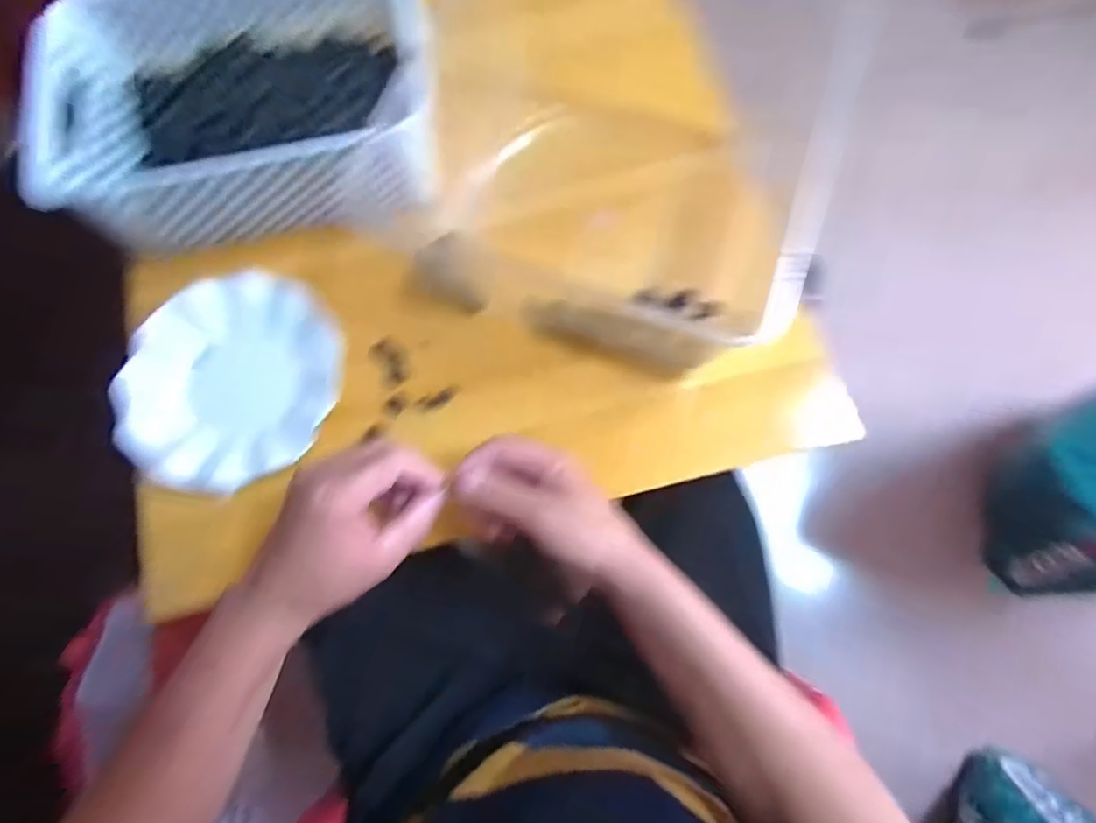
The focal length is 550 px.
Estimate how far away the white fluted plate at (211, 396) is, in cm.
47.1
